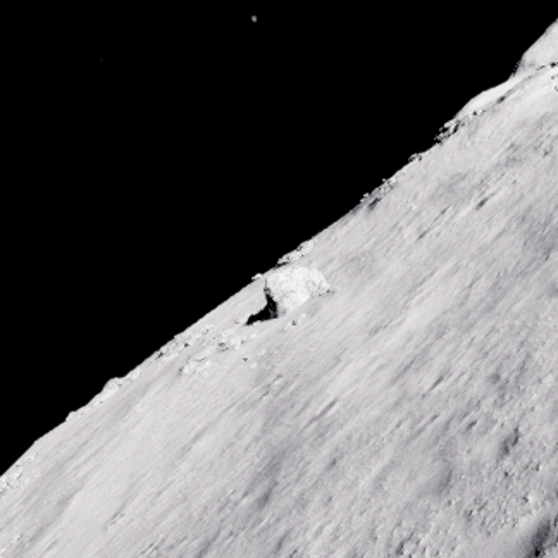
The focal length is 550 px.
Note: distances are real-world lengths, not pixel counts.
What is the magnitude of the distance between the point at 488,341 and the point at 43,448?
106 ft

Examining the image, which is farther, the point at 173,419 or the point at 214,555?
the point at 173,419

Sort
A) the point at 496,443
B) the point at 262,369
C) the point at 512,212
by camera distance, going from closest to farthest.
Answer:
the point at 496,443 < the point at 512,212 < the point at 262,369

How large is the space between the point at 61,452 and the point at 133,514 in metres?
16.1

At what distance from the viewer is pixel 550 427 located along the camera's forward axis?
8103 mm

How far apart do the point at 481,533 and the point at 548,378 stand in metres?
3.32

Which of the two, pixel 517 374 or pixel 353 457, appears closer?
pixel 517 374

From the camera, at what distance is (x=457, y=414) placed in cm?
1046

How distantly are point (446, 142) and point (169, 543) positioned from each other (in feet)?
111

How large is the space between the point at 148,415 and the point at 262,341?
23.3 ft

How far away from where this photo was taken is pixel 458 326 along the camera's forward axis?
14464 millimetres

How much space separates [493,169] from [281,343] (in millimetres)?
13935

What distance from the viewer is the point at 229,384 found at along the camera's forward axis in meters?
24.5

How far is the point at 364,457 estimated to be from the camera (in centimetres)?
1161

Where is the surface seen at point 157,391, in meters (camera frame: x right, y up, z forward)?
(-7.05, -6.65, 31.00)

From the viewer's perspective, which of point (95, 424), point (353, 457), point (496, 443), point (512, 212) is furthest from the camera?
point (95, 424)

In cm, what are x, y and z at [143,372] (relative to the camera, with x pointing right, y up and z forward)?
(-945, -670, 3745)

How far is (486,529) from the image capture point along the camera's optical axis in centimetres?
713

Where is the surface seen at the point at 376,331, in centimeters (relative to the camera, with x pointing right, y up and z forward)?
(328, -190, 1885)

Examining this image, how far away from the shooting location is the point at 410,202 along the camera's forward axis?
35.5 metres

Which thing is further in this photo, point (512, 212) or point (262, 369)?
point (262, 369)

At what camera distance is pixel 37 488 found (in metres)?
28.8

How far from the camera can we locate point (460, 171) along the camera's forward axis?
1338 inches
